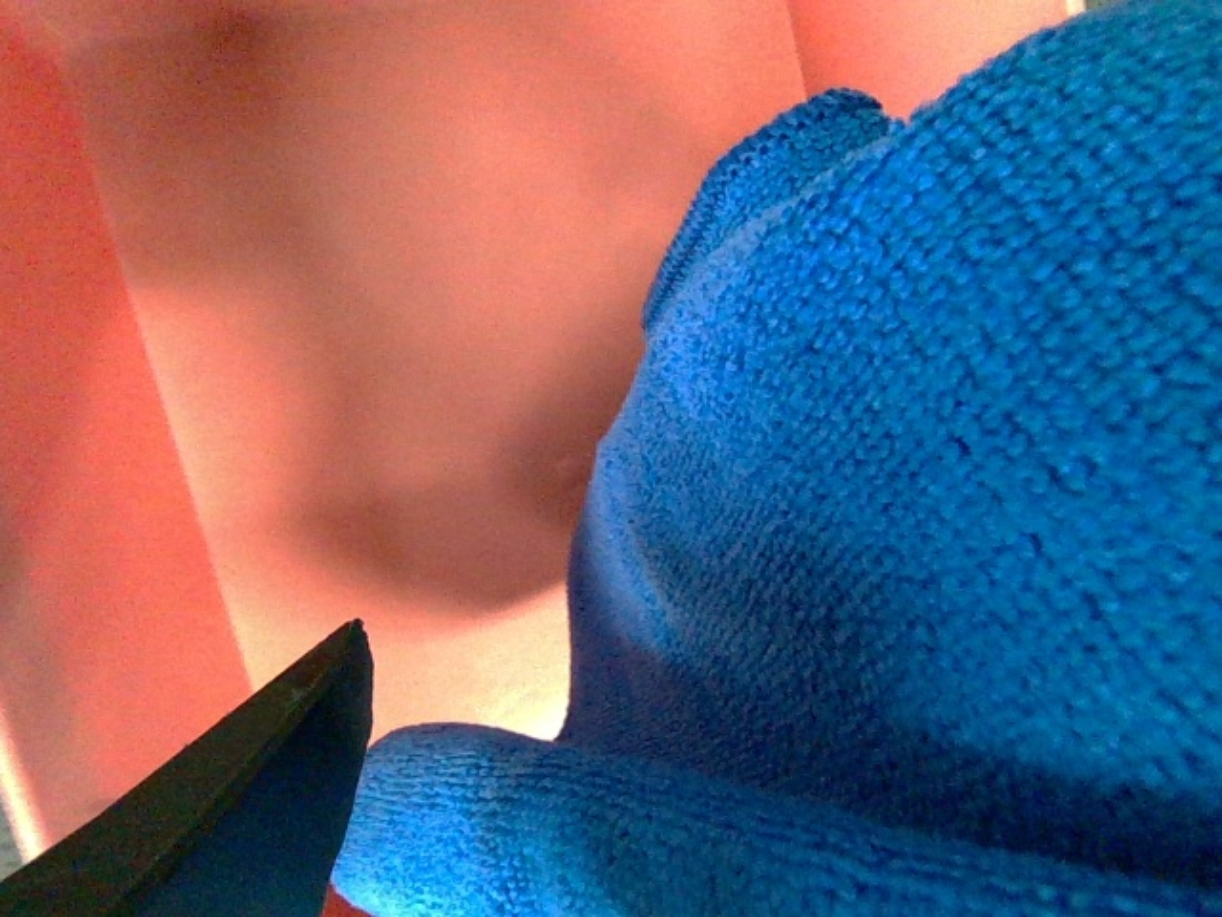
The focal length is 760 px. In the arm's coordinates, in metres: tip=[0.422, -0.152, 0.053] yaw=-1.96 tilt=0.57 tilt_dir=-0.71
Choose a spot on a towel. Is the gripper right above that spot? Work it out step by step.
Towel: pixel (917, 476)
Going straight down, the gripper lands at: (670, 638)
Gap right in the picture ≈ 0.009 m
Gap up in the picture ≈ 0.022 m
Picture right, in the arm's axes = (cos(yaw), sin(yaw)) = (cos(-1.96), sin(-1.96)) = (-0.379, -0.925)
Picture up, in the arm's axes = (-sin(yaw), cos(yaw)) = (0.925, -0.379)
Move = gap right · picture right + gap up · picture up = 0.009 · (-0.379, -0.925) + 0.022 · (0.925, -0.379) = (0.017, -0.017) m
Goal = tip + move = (0.422, -0.152) + (0.017, -0.017) = (0.439, -0.169) m
Distance to move = √(0.017² + (-0.017)²) = 0.024 m
Lined up (within 0.02 m)? 0.024 ≥ 0.02, so no
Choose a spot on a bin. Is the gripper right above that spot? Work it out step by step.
Bin: pixel (380, 285)
Going straight down, the gripper lands at: (670, 638)
Gap right in the picture ≈ -0.051 m
Gap up in the picture ≈ 0.077 m
Picture right, in the arm's axes = (cos(yaw), sin(yaw)) = (cos(-1.96), sin(-1.96)) = (-0.379, -0.925)
Picture up, in the arm's axes = (-sin(yaw), cos(yaw)) = (0.925, -0.379)
Move = gap right · picture right + gap up · picture up = -0.051 · (-0.379, -0.925) + 0.077 · (0.925, -0.379) = (0.091, 0.018) m
Goal = tip + move = (0.422, -0.152) + (0.091, 0.018) = (0.513, -0.134) m
Distance to move = √(0.091² + 0.018²) = 0.093 m
Lined up (within 0.02 m)? 0.093 ≥ 0.02, so no
